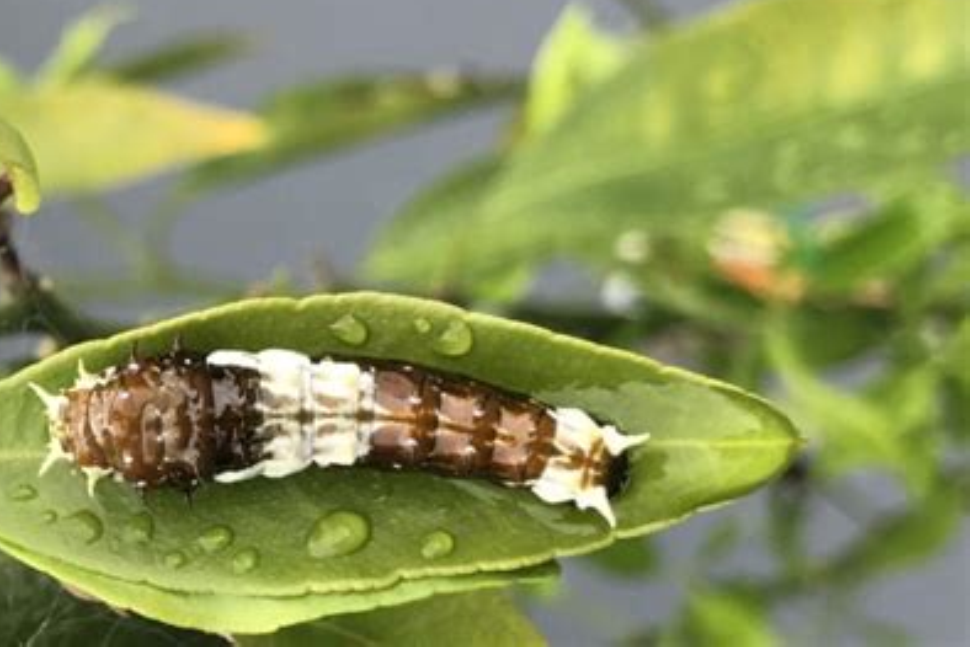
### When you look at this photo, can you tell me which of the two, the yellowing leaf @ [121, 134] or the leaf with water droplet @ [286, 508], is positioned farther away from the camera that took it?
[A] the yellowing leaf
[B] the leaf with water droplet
[A]

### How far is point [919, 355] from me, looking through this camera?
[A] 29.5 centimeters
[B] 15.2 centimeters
[A]

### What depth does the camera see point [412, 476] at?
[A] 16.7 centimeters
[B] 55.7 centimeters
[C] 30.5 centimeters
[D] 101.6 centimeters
[A]

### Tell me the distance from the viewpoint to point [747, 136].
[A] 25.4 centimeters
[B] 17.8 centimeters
[A]

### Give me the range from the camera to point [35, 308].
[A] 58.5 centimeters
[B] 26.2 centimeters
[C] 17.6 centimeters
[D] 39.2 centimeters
[C]

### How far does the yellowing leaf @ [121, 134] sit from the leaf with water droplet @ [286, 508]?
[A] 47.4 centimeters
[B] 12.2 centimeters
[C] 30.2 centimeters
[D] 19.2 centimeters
[B]

